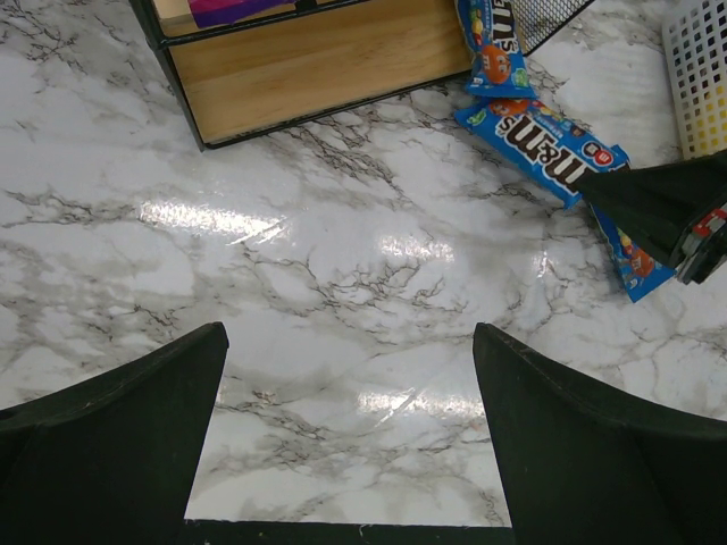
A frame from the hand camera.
Input: Give me the range from the camera to point (x=403, y=60).
(A) 74.4 centimetres
(B) 36.1 centimetres
Output: B
Input: If you measured from the camera, how much farther would point (x=184, y=32) be than point (x=514, y=428)?
(A) 13.3 centimetres
(B) 7.7 centimetres
Output: B
Input: Between point (x=103, y=208) and point (x=120, y=446), which is nearer the lens?
(A) point (x=120, y=446)
(B) point (x=103, y=208)
Output: A
